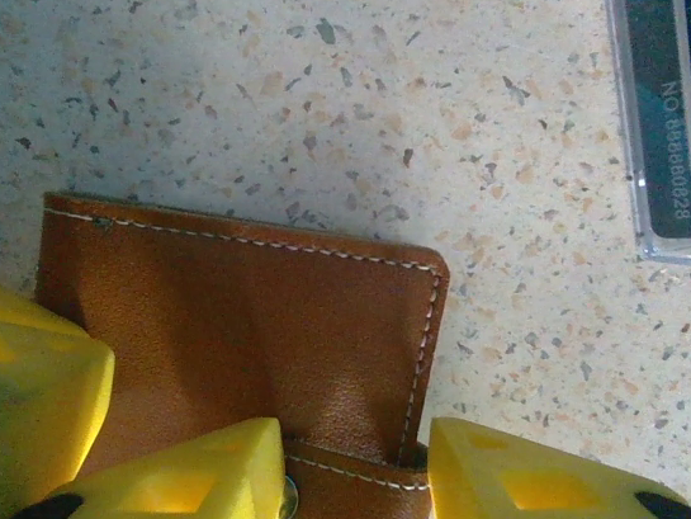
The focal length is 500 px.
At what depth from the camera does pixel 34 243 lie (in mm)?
100

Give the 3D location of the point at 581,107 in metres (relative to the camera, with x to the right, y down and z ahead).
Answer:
(0.050, -0.032, 0.104)

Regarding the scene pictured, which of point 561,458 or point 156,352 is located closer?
point 561,458

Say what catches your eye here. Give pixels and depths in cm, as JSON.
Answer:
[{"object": "small pale snap button", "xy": [287, 496], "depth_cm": 9.4}, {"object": "leather strap", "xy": [350, 492], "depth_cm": 9.4}]

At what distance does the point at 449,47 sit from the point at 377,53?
1.5 centimetres

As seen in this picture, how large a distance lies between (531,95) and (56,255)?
0.323 ft

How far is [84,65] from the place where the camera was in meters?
0.096

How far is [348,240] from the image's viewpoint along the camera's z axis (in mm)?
91

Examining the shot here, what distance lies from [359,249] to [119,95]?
0.056 meters

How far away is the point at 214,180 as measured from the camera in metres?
0.101

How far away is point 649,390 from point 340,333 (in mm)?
76

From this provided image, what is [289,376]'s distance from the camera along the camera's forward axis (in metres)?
0.094

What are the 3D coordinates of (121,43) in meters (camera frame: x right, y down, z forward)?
(-0.044, -0.042, 0.096)

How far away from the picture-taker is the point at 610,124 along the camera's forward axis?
10.4 cm

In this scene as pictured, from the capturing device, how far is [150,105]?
0.098m

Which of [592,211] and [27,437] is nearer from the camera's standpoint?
[27,437]

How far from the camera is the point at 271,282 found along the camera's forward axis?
0.091 metres
